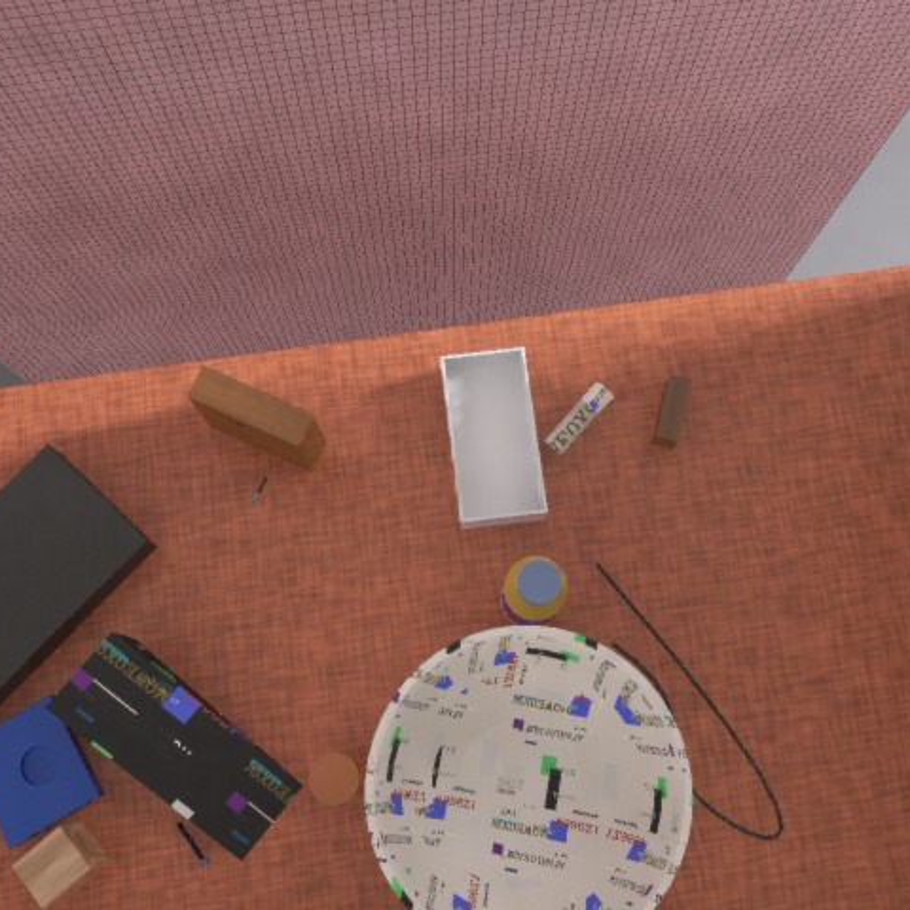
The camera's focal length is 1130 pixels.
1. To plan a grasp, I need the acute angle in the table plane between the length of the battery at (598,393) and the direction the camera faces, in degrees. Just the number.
40
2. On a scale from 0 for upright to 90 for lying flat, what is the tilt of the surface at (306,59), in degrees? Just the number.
0
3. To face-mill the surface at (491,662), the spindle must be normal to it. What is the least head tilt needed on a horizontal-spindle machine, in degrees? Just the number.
28
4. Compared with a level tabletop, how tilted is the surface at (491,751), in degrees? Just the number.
0
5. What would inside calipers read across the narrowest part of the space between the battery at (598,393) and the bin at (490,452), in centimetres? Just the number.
0.7
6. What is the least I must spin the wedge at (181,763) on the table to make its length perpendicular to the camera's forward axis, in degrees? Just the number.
39
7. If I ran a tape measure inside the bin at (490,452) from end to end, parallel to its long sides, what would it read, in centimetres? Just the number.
12.8
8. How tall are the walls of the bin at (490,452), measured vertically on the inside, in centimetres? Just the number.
2.9
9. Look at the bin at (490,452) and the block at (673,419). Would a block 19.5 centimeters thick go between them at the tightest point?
nope
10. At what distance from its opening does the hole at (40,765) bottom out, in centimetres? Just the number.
0.6
